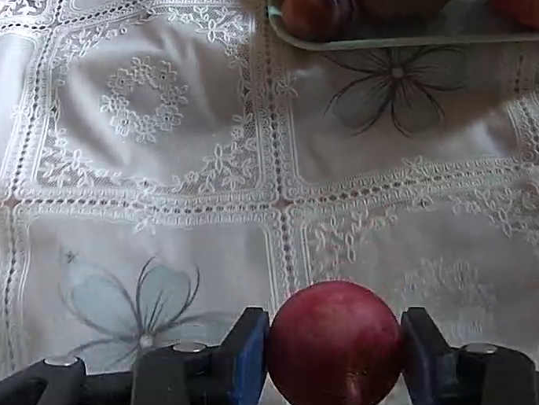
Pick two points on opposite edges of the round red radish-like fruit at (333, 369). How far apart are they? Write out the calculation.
True size ≈ 3.2 cm
Endpoints: (271, 327), (380, 401)
Size in the image = sqrt((380 - 271)^2 + (401 - 327)^2) = 132 px
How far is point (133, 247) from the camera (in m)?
0.258
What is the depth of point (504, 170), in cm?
28.9
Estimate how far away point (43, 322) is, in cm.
22.5
